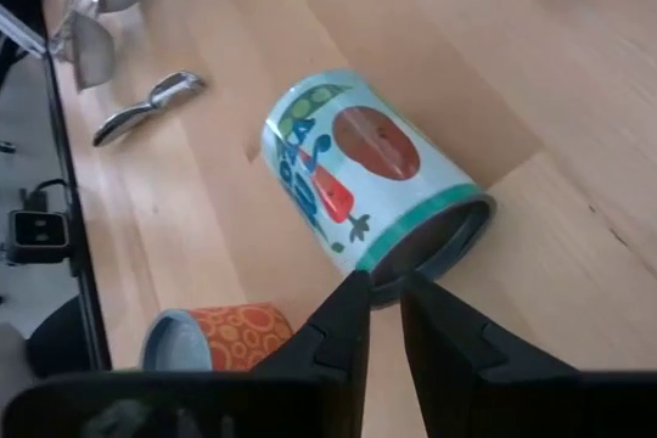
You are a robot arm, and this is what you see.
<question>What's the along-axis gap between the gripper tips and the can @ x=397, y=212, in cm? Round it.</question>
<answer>2 cm.</answer>
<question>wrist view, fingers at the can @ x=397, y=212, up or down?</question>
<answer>Up.</answer>
